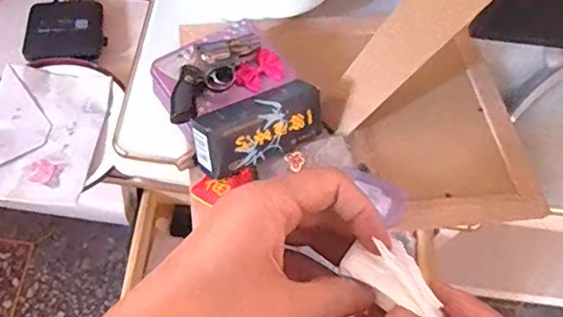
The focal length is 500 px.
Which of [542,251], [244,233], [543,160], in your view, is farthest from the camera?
[542,251]

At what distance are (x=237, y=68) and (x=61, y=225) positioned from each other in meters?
0.585

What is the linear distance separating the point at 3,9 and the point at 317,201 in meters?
0.701

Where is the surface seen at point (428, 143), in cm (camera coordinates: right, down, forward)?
(15.2, -1.7, 55.1)

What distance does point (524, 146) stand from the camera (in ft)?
1.851

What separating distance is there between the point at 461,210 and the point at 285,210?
0.306 metres

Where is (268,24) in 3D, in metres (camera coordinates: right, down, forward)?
(-0.016, -0.154, 0.567)

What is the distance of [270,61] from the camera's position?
1.635ft

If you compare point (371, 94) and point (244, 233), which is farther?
point (371, 94)

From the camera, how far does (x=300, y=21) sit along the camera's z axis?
1.942ft

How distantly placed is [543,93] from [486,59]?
0.074 m

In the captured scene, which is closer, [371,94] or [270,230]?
[270,230]

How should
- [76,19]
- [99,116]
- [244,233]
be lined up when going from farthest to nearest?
[76,19] → [99,116] → [244,233]

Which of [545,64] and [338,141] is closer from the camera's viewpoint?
[338,141]

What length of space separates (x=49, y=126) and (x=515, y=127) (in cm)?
54.8

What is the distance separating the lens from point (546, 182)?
548 mm

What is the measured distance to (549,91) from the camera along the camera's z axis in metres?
0.602

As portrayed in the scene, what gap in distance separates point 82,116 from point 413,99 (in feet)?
1.340

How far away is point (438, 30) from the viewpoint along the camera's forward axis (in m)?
0.488

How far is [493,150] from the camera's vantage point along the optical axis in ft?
1.814

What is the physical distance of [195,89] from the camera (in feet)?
1.532

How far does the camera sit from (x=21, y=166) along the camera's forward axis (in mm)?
572

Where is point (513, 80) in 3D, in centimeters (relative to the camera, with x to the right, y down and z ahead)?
(26.0, -8.9, 59.5)
